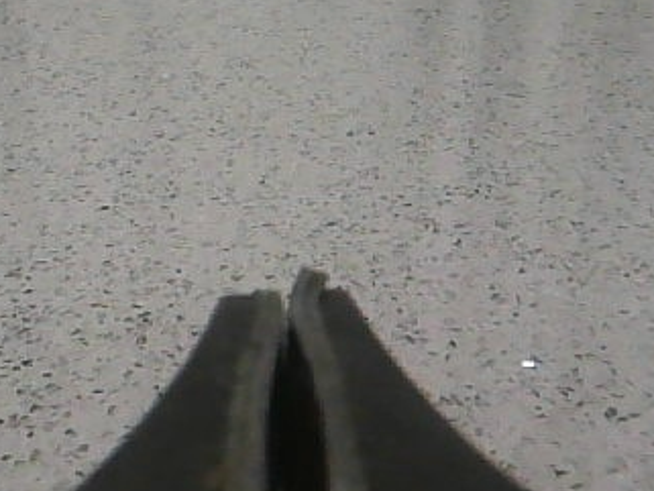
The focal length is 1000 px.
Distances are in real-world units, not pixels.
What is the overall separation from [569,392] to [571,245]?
0.199 ft

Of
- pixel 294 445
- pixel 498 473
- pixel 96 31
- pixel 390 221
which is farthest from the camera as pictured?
pixel 96 31

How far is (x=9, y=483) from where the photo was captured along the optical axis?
20.5cm

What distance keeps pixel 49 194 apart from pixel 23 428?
0.102 m

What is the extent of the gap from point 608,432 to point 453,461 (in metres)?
0.146

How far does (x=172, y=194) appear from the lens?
0.302m

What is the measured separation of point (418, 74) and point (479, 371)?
0.568ft

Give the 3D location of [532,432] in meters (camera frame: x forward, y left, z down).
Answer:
(0.218, -0.043, 0.039)

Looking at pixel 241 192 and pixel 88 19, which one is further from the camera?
pixel 88 19

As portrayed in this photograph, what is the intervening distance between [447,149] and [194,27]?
0.150 metres

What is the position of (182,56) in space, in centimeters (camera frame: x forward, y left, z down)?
(39.6, 5.8, -7.6)

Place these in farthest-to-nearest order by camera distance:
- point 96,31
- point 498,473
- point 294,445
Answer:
point 96,31 → point 294,445 → point 498,473

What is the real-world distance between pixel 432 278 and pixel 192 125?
118 millimetres

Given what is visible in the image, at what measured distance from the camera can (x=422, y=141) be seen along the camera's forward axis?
0.332 metres

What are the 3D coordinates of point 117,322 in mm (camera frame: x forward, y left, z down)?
(248, 52, 19)

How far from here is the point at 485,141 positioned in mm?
332

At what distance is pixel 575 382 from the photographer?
0.232 meters

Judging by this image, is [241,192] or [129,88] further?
[129,88]

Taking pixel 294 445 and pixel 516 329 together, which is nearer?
pixel 294 445

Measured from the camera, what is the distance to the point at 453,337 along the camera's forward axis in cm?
24.5

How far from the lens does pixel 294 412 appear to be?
108 millimetres

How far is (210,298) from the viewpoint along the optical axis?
257 millimetres

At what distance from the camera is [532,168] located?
0.316m
